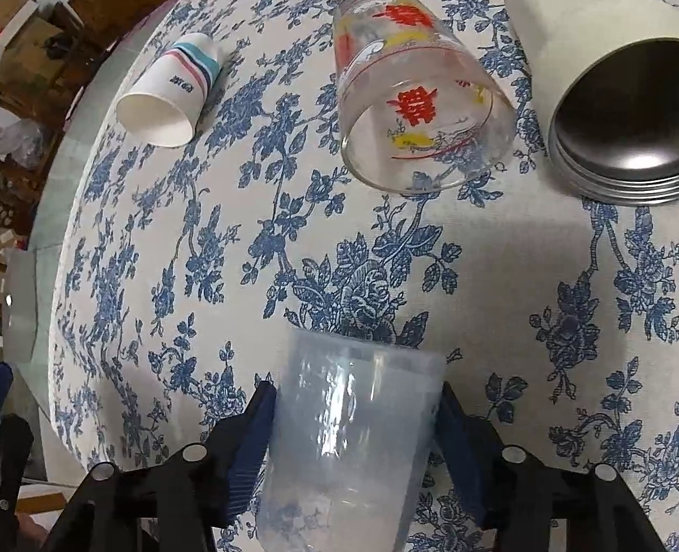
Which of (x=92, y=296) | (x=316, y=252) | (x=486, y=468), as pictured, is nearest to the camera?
(x=486, y=468)

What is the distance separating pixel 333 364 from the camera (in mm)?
90

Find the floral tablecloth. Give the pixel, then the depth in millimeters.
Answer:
[516, 279], 119 millimeters

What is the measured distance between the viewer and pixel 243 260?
6.93 inches

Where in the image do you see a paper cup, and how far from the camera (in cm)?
[169,102], 18.3 cm

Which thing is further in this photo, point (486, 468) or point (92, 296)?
point (92, 296)

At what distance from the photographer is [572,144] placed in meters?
0.097

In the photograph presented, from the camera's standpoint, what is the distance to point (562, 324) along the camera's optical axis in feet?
0.351

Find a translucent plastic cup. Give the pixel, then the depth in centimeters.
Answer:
[345,454], 8.0 centimeters

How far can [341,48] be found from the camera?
0.385ft

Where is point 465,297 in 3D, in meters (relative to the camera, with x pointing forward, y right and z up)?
(0.126, 0.051, -0.008)

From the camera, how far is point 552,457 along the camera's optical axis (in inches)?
3.79

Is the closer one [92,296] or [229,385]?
[229,385]

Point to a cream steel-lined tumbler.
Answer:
(639,91)

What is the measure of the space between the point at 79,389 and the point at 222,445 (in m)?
0.310

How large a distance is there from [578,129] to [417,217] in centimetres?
8.3

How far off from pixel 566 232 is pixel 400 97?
4.10 inches

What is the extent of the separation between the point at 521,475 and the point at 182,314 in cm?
19.5

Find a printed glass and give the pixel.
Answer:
[420, 102]

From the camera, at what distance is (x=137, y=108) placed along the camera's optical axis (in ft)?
0.631

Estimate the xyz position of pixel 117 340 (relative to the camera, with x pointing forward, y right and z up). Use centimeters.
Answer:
(22.1, -18.2, -4.8)

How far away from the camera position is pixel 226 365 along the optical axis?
16.8 centimetres
